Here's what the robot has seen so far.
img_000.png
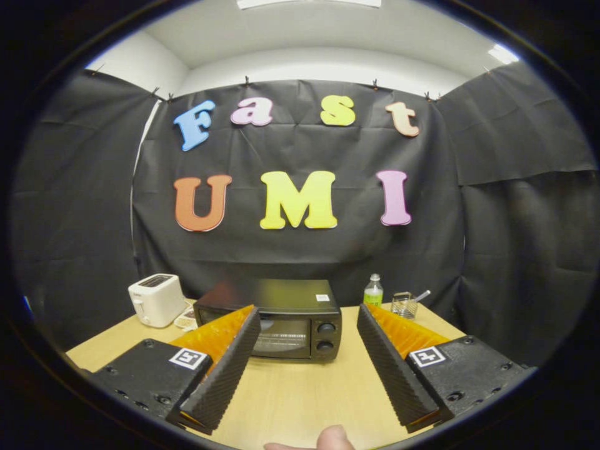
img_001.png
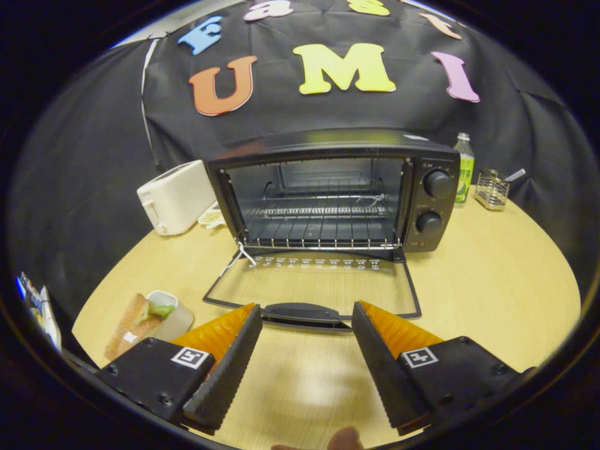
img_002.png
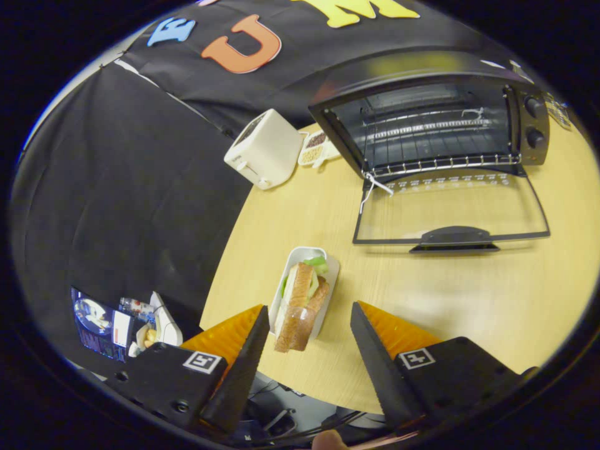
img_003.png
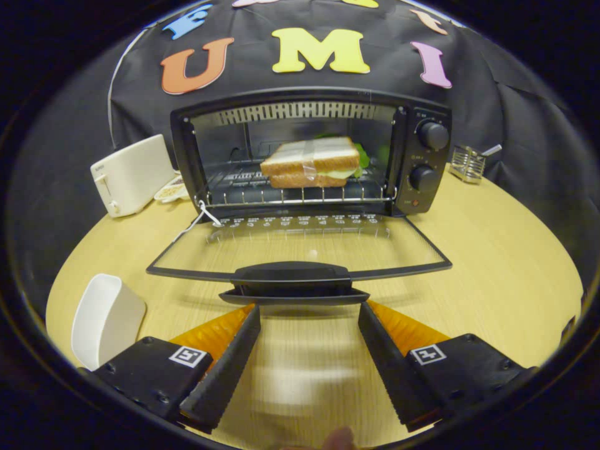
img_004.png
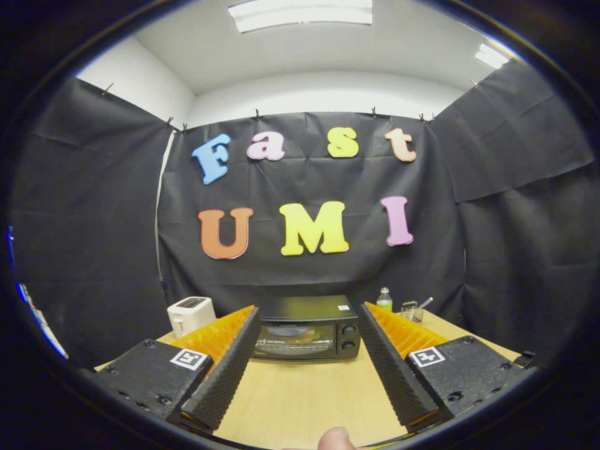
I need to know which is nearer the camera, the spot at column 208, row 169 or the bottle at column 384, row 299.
the bottle at column 384, row 299
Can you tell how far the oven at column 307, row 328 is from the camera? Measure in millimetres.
Looks like 475 millimetres.
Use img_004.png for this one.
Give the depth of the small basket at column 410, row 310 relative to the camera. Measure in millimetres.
Approximately 639 millimetres.
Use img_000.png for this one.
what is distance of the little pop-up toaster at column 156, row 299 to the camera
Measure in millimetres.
It's roughly 490 millimetres from the lens.
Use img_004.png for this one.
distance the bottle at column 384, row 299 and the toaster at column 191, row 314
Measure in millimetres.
About 701 millimetres, straight-line.
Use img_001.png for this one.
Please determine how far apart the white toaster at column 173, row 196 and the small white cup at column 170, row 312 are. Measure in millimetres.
About 332 millimetres.
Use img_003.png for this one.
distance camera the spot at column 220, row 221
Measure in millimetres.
I'd estimate 255 millimetres.
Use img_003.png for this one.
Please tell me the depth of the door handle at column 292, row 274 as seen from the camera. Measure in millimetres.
Roughly 135 millimetres from the viewpoint.
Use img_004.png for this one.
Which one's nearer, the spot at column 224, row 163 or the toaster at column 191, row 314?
The toaster at column 191, row 314 is closer.
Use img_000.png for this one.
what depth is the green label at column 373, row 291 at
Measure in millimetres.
It's roughly 564 millimetres from the lens.
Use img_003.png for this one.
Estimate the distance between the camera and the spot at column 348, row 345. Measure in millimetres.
I'd estimate 131 millimetres.
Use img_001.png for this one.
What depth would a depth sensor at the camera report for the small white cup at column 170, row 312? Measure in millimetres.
Approximately 211 millimetres.
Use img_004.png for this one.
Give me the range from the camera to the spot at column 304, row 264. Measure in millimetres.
I'd estimate 1034 millimetres.
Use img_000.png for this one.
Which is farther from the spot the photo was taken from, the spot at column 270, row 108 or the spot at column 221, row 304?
The spot at column 270, row 108 is further.
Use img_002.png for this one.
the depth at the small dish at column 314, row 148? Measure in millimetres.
The small dish at column 314, row 148 sits about 514 millimetres away.
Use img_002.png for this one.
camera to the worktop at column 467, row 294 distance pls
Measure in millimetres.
About 166 millimetres.
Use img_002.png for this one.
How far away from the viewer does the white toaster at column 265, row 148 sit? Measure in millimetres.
Estimated at 448 millimetres.
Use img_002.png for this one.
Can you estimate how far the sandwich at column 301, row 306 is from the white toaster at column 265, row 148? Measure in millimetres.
The distance is about 409 millimetres.
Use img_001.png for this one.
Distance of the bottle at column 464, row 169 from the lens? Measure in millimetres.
Its depth is about 333 millimetres.
